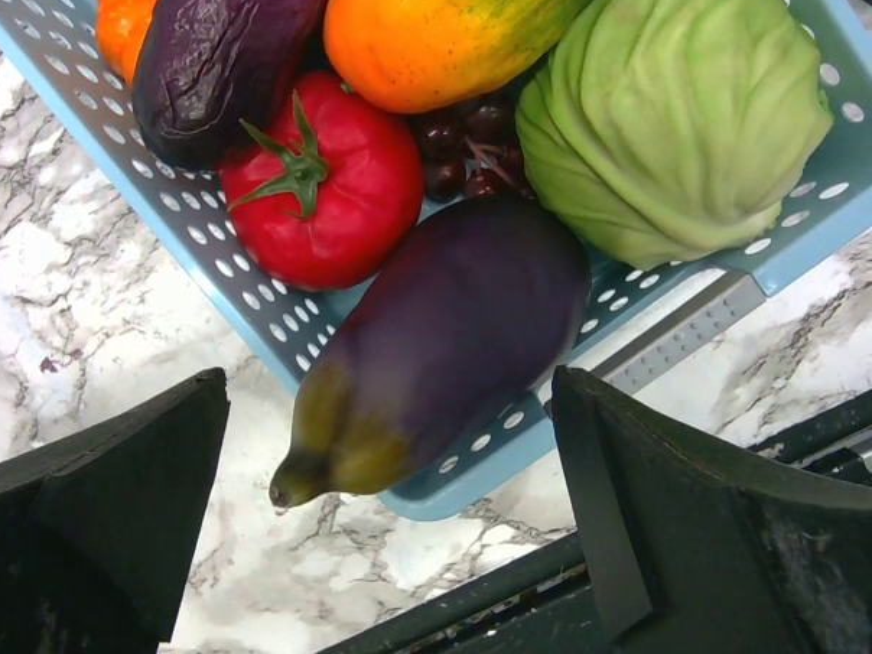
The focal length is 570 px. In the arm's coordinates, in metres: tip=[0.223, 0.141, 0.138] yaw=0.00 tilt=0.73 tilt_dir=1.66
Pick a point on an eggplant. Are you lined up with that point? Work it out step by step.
Eggplant: pixel (231, 25)
Where the gripper would land if lowered straight down: (395, 378)
Gap right in the image ≈ -0.046 m
Gap up in the image ≈ 0.099 m
Image right, in the arm's axes = (cos(yaw), sin(yaw)) = (cos(0.00), sin(0.00)) = (1.000, 0.000)
Image up, in the arm's axes = (-sin(yaw), cos(yaw)) = (0.000, 1.000)
Move = gap right × image right + gap up × image up = -0.046 × (1.000, 0.000) + 0.099 × (0.000, 1.000) = (-0.046, 0.099) m
Target = tip + move = (0.223, 0.141) + (-0.046, 0.099) = (0.177, 0.240) m
Distance to move = √((-0.046)² + 0.099²) = 0.109 m
Lined up (within 0.02 m)? 0.109 ≥ 0.02, so no
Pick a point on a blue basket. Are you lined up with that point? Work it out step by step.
Blue basket: pixel (36, 5)
Where the gripper would land if lowered straight down: (395, 378)
Gap right in the image ≈ -0.139 m
Gap up in the image ≈ 0.127 m
Image right, in the arm's axes = (cos(yaw), sin(yaw)) = (cos(0.00), sin(0.00)) = (1.000, 0.000)
Image up, in the arm's axes = (-sin(yaw), cos(yaw)) = (0.000, 1.000)
Move = gap right × image right + gap up × image up = -0.139 × (1.000, 0.000) + 0.127 × (0.000, 1.000) = (-0.139, 0.127) m
Target = tip + move = (0.223, 0.141) + (-0.139, 0.127) = (0.084, 0.268) m
Distance to move = √((-0.139)² + 0.127²) = 0.188 m
Lined up (within 0.02 m)? 0.188 ≥ 0.02, so no
